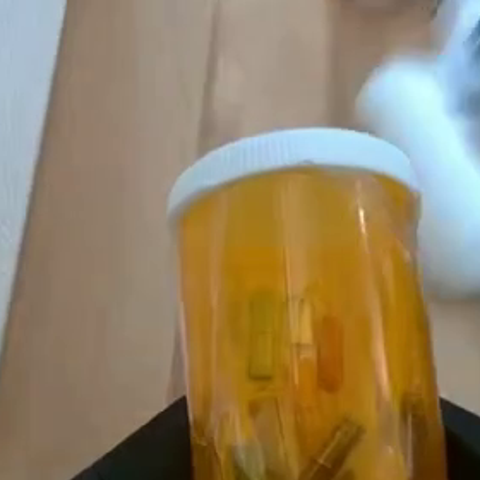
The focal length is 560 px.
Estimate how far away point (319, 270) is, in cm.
8.1
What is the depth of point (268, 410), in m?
0.077
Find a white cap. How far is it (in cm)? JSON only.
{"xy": [338, 148], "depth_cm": 8.5}
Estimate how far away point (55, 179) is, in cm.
19.0
